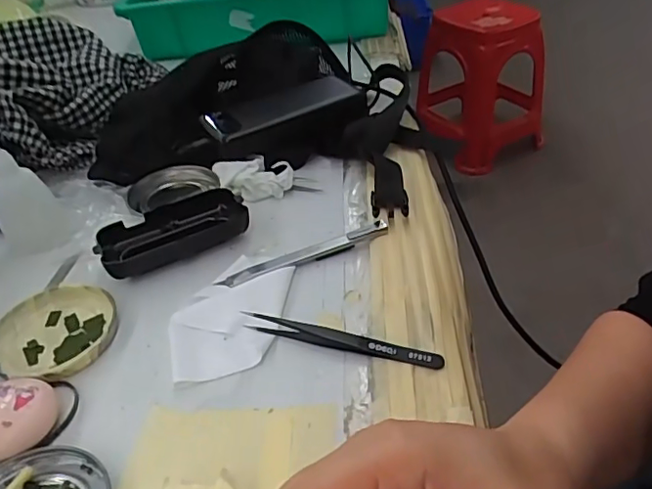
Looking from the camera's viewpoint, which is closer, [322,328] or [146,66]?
[322,328]

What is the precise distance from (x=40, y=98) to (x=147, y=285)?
0.772 feet

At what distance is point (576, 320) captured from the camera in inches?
58.27

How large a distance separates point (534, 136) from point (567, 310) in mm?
752

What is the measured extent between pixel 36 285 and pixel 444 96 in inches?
78.14

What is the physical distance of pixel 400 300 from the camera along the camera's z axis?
368 millimetres

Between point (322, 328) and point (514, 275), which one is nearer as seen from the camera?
point (322, 328)

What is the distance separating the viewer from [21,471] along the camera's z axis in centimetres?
30.0

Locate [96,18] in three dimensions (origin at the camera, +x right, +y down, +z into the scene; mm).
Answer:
(-411, -406, 1022)

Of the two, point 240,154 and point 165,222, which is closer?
point 165,222

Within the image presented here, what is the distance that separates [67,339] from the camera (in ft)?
1.242

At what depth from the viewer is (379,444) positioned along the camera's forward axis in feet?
0.580

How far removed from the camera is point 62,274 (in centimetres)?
44.4

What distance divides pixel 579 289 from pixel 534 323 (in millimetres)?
166

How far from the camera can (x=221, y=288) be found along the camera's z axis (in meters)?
0.402

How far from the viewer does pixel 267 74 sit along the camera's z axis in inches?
22.66

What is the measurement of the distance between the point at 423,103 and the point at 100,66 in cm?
162.6

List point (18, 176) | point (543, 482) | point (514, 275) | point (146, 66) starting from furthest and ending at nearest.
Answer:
1. point (514, 275)
2. point (146, 66)
3. point (18, 176)
4. point (543, 482)

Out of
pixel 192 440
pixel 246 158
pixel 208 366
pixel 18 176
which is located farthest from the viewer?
pixel 246 158

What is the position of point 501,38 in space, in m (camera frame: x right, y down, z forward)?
(0.547, -0.640, 1.676)

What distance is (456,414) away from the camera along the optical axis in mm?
306

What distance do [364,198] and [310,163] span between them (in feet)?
0.264

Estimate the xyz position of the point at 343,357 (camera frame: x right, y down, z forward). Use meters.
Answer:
(0.011, 0.071, 0.347)
